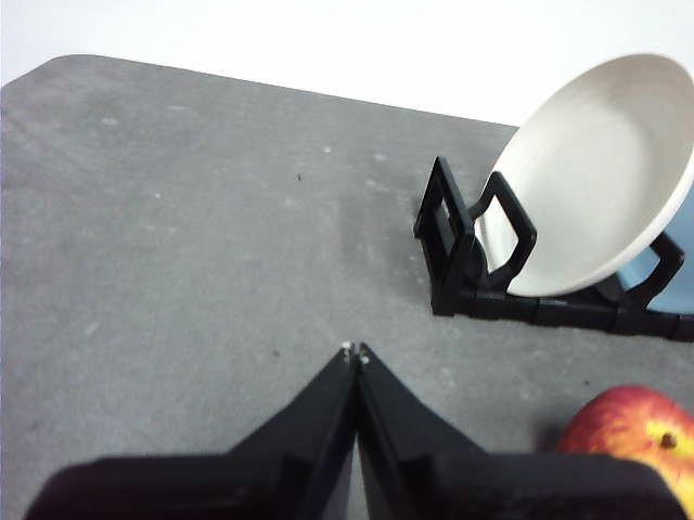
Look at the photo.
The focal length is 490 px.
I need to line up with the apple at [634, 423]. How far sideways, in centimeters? 13.1 cm to the right, more or less.
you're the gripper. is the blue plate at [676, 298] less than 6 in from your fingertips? no
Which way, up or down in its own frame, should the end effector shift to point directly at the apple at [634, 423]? To aim directly at the apple at [634, 423], the end effector must shift, in its own frame, down.
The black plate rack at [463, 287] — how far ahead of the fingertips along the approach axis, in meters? Approx. 0.240 m.
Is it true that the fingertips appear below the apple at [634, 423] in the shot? No.
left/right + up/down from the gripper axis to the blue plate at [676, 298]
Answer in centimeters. In the end effector's frame, pointing the fingers straight at the blue plate at [676, 298] calls for a shift of 25.9 cm to the right and 9.7 cm down.
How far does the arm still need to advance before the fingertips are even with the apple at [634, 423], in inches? Something like 3.0 in.
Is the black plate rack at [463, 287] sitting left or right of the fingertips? I'd say right.
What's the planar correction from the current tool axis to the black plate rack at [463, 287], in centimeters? Shift 8.5 cm to the right and 8.4 cm down.
